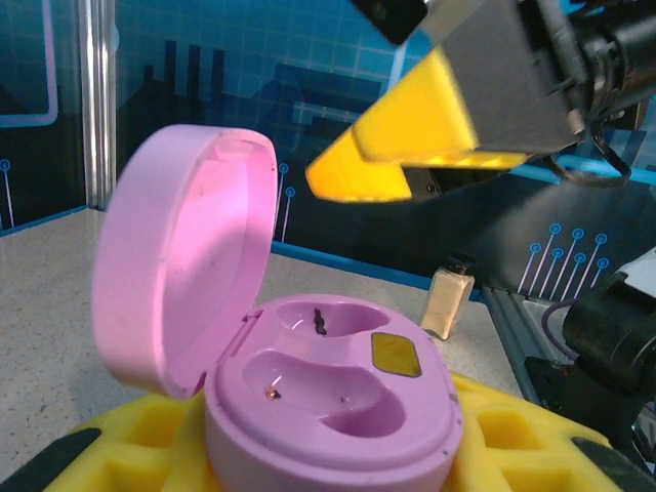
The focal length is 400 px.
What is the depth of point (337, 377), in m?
0.061
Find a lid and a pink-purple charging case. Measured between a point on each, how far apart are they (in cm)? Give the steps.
Lid: at (188, 235), depth ≈ 6.8 cm
Pink-purple charging case: at (180, 328), depth ≈ 6.7 cm
Difference in the image plane ≈ 1.6 cm
Depth difference = 6.8 - 6.7 = 0.1 cm
Straight-line distance = sqrt(difference in the image plane^2 + depth difference^2) = sqrt(1.6^2 + 0.1^2) = 1.6 cm
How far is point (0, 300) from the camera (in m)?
0.423
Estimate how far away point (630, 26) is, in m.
0.195
